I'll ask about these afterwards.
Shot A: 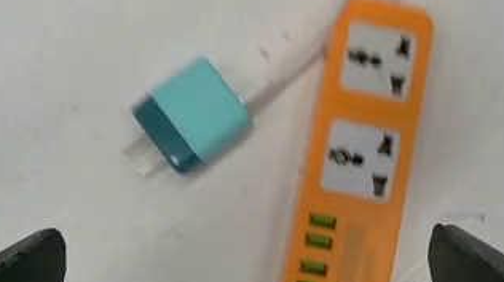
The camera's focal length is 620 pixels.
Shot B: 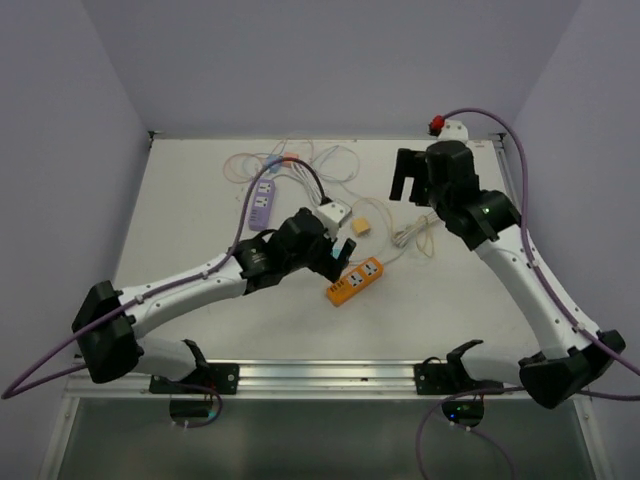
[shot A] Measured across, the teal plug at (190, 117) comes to 4.3 cm.
